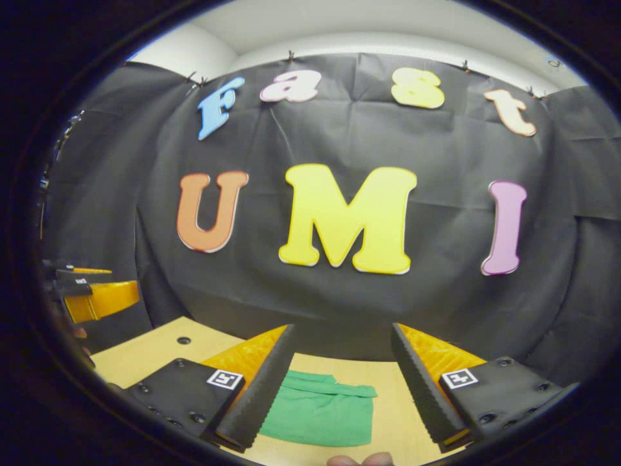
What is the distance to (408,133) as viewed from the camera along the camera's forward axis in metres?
0.51

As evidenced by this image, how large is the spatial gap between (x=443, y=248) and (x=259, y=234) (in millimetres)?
509

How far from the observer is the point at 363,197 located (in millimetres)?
521

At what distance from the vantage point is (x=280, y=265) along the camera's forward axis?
0.57m

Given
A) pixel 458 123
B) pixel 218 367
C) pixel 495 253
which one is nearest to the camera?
pixel 218 367

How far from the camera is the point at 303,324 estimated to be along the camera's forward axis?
21.76 inches

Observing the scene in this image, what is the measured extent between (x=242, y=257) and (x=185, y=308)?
0.39 m

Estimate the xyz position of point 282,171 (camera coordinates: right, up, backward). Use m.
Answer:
(-0.087, 0.206, -0.587)

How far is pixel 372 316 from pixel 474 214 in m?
0.43

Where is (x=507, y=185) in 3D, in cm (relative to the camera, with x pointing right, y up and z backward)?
(57.7, 17.3, -39.0)

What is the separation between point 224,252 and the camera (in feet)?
1.99

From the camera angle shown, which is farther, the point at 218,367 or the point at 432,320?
the point at 432,320

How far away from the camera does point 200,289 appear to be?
61.9cm

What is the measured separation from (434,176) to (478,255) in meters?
0.28

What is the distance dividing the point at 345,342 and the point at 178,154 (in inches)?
40.56

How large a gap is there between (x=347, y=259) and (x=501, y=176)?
1.873ft

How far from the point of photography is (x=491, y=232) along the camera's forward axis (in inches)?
16.00

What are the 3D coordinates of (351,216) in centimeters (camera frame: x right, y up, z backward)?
(10.5, 4.9, -52.5)

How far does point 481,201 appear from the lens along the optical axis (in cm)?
42.6

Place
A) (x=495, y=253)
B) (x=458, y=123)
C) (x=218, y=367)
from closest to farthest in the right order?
(x=218, y=367), (x=495, y=253), (x=458, y=123)

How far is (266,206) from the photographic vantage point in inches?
23.23
